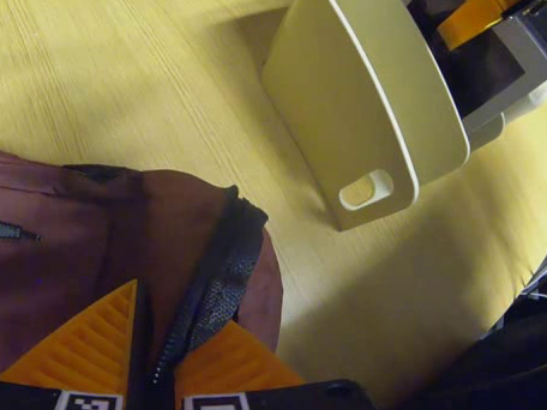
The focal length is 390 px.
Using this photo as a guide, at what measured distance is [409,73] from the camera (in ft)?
1.108

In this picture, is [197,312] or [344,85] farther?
[344,85]

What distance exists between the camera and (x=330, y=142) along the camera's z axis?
374mm

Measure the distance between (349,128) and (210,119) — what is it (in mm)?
154

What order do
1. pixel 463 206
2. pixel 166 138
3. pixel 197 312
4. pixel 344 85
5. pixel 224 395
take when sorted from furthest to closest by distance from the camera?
pixel 463 206
pixel 166 138
pixel 344 85
pixel 197 312
pixel 224 395

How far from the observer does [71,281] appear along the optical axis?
10.79 inches

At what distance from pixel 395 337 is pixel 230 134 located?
337 mm

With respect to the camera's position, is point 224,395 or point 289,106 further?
point 289,106

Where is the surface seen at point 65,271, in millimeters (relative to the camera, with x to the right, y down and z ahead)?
(-160, 67, 272)

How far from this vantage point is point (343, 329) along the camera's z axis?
40.8cm

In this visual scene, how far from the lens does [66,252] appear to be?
275mm

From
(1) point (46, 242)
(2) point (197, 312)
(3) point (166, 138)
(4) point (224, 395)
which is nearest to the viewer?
(4) point (224, 395)

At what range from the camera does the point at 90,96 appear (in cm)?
35.7

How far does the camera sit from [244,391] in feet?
0.300

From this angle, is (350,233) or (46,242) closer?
(46,242)

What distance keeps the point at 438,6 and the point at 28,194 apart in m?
0.421

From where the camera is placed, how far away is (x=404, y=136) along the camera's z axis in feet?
1.261

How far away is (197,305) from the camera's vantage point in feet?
0.390

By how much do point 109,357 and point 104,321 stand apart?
0.020 m

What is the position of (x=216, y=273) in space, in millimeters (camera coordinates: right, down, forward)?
(-18, 26, 127)

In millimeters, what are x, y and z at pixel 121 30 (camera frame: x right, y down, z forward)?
(-170, -235, 385)

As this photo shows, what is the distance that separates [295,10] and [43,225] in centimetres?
31.1

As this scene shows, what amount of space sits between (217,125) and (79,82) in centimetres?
16.2
